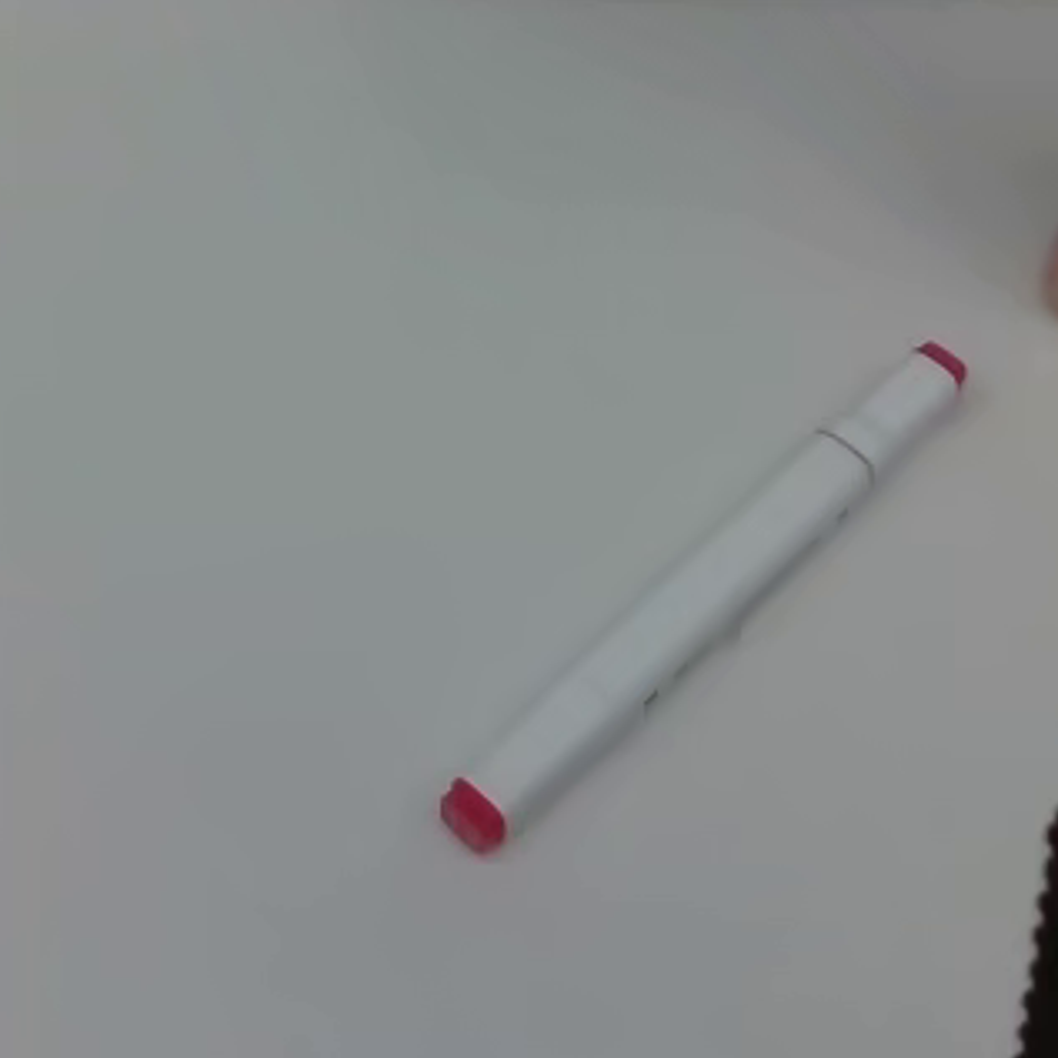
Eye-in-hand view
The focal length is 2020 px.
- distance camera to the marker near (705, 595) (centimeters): 38
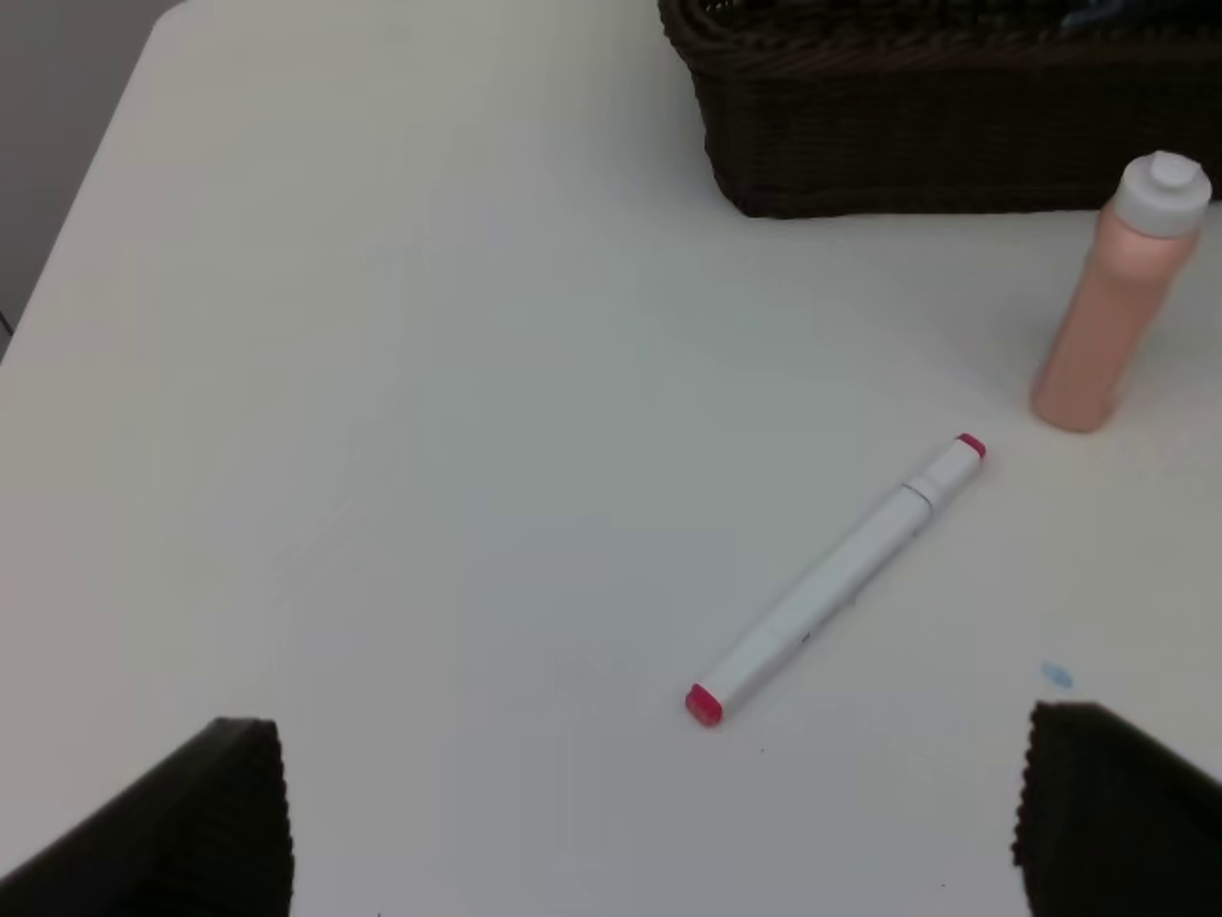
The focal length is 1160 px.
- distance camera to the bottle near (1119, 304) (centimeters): 42
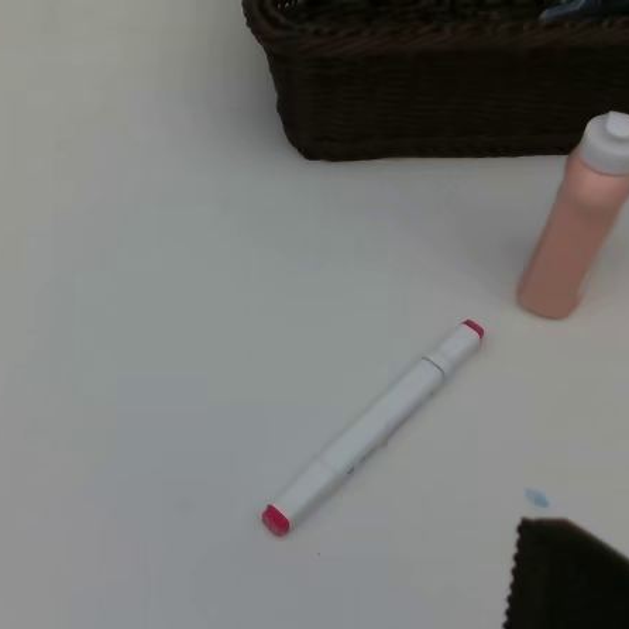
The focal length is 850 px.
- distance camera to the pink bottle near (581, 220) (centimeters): 37
